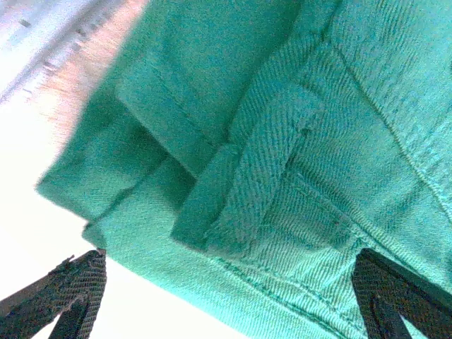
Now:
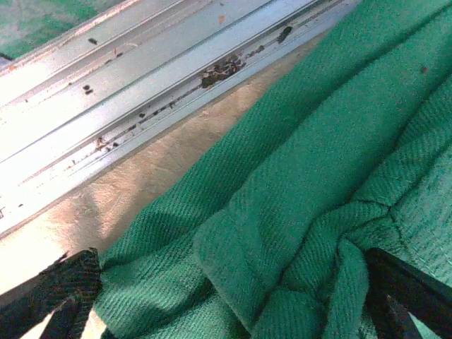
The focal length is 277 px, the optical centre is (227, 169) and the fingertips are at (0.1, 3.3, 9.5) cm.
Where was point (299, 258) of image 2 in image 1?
[239, 110]
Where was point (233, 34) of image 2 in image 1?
out of view
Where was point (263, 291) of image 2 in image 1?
[209, 144]
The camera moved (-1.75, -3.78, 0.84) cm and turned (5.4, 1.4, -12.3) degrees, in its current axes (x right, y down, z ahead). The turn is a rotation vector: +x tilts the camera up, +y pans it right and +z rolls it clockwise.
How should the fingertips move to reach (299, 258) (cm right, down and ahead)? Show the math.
Match in image 1: (239, 110)
Lens distortion: small
With the camera's turn undone = (239, 110) rotated by (-5.4, -1.4, 12.3) degrees = (241, 140)
Shift in y = 140 − 258 = -118 px
Pixels from centre = 140 − 169 = -29 px
Depth = (focal length × move down − pixels from centre × move ahead) ÷ shift = (277 × (-3.78) − (-29) × 0.84) ÷ (-118) = (-1047.06 − (-24.36)) ÷ (-118) = -1022.7 ÷ (-118) = 8.7 cm
Right of the camera = (x − centre x) × depth ÷ focal length = (299 − 227) × 8.7 ÷ 277 = 2.3 cm
Down from the camera = (y − centre y) × depth ÷ focal length = (258 − 169) × 8.7 ÷ 277 = 2.8 cm
Offset = (right, down, depth) − fingertips = (2.3, 2.8, 8.7) − (0.1, 3.3, 9.5) = (2.2, -0.5, -0.8) cm
Is that point where the fingertips would close? maybe
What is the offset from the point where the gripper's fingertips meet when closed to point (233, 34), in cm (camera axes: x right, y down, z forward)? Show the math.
Match in image 1: out of view, so can't triangulate
Depth ≈ 12.1 cm
Right of the camera = (x − centre x) × depth ÷ focal length = (233 − 227) × 12.1 ÷ 277 = 0.3 cm
Down from the camera = (y − centre y) × depth ÷ focal length = (34 − 169) × 12.1 ÷ 277 = -5.9 cm
Offset = (right, down, depth) − fingertips = (0.3, -5.9, 12.1) − (0.1, 3.3, 9.5) = (0.2, -9.2, 2.6) cm
Is that point where the fingertips would close? no
